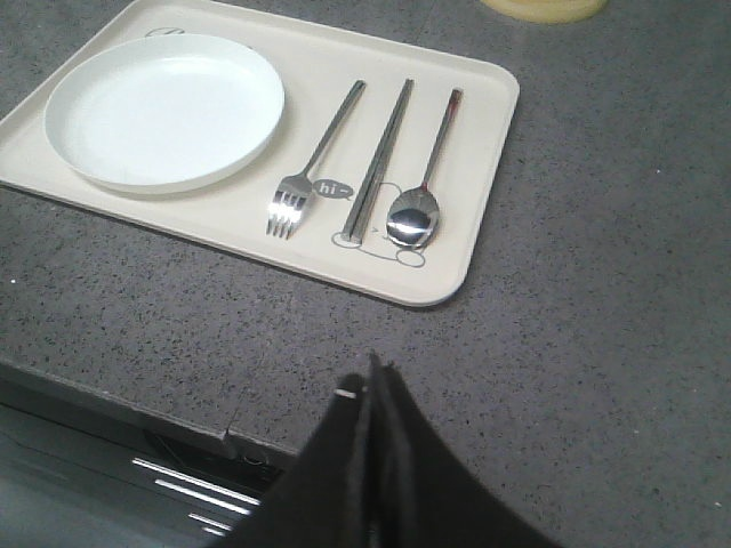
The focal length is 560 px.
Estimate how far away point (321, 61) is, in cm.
51.4
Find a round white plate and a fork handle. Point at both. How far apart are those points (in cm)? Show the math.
Round white plate: pixel (163, 114), depth ≈ 46.1 cm
Fork handle: pixel (354, 94), depth ≈ 48.4 cm
Gap across the image ≈ 15.7 cm
Depth gap = 48.4 - 46.1 = 2.3 cm
Total distance = √(gap across the image² + depth gap²) = √(15.7² + 2.3²) = 15.9 cm
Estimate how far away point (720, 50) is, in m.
0.543
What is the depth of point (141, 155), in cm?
43.3
